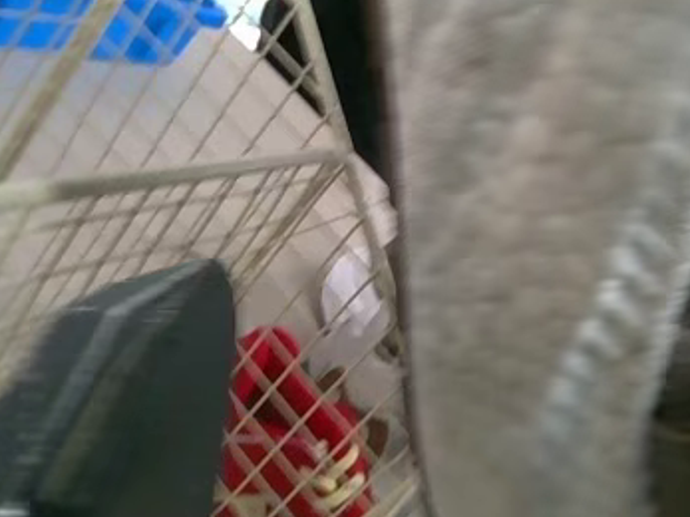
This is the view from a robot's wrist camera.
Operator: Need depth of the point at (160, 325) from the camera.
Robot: 77 mm
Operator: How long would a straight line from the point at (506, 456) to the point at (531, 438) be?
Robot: 4 mm
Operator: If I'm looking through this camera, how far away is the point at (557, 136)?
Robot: 71 mm
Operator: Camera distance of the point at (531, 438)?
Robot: 81 mm
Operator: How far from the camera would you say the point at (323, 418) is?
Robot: 337 mm
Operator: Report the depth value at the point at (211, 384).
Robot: 92 mm
